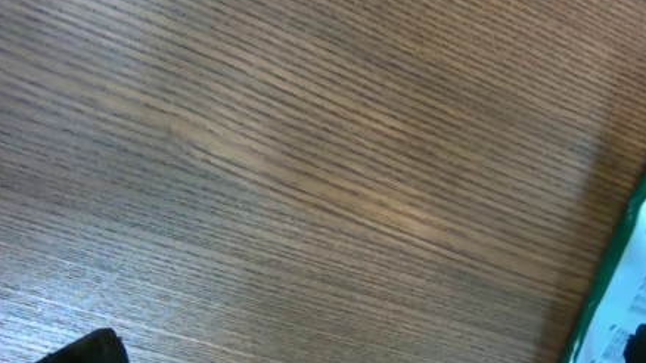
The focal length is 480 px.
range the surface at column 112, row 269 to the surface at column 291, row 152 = 6.8 centimetres
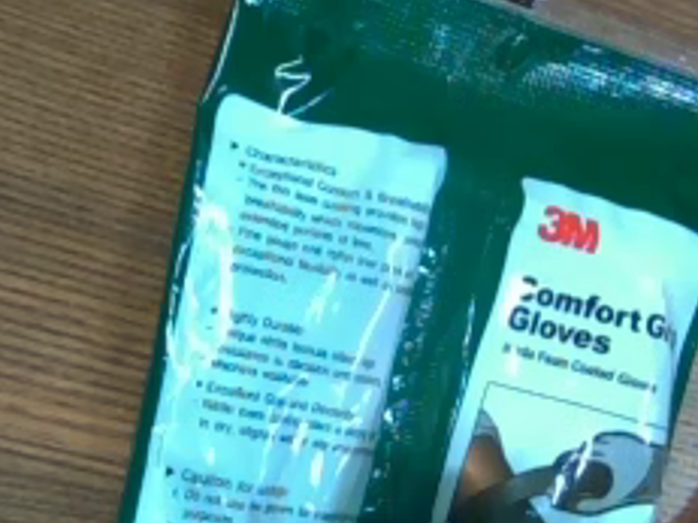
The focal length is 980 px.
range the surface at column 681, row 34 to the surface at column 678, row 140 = 3.5 centimetres
